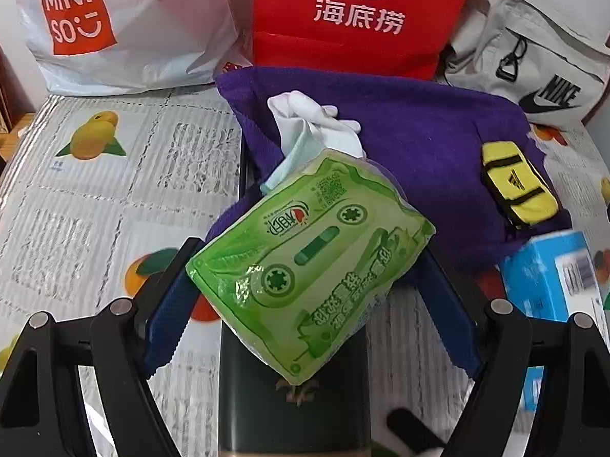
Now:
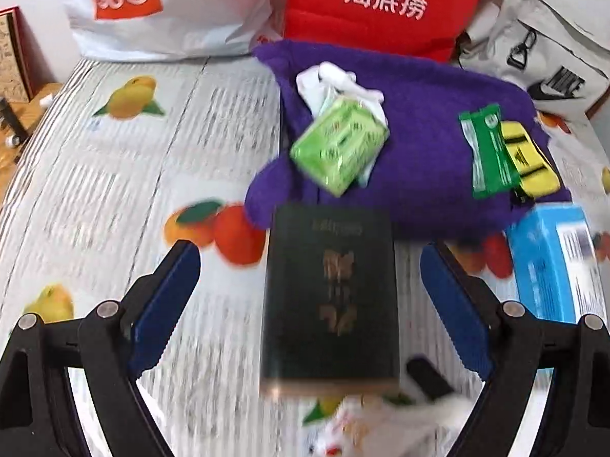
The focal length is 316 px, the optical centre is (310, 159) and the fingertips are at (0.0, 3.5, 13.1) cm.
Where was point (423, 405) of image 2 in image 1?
out of view
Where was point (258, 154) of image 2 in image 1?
[220, 195]
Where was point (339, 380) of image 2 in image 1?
[299, 454]
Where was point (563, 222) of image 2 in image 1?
[562, 253]
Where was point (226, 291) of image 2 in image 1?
[188, 346]
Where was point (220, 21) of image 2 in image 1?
[178, 50]
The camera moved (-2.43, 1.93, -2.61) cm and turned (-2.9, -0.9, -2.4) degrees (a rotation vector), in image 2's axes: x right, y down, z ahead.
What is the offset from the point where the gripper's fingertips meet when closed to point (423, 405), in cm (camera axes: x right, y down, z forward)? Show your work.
In image 1: out of view, so can't triangulate
Estimated depth ~ 17.8 cm
Right of the camera ~ 8.8 cm
Down from the camera ~ 19.2 cm
Offset = (right, down, depth) - fingertips = (8.8, 19.2, 17.8) - (0.0, 3.5, 13.1) = (8.8, 15.7, 4.7) cm
Between the fingers? no
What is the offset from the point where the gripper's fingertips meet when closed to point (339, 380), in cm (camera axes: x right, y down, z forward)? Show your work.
In image 1: (299, 454)
Lens distortion: too large to triangulate
Estimated depth ~ 13.8 cm
Right of the camera ~ 1.5 cm
Down from the camera ~ 11.8 cm
Offset = (right, down, depth) - fingertips = (1.5, 11.8, 13.8) - (0.0, 3.5, 13.1) = (1.5, 8.3, 0.7) cm
Between the fingers? no
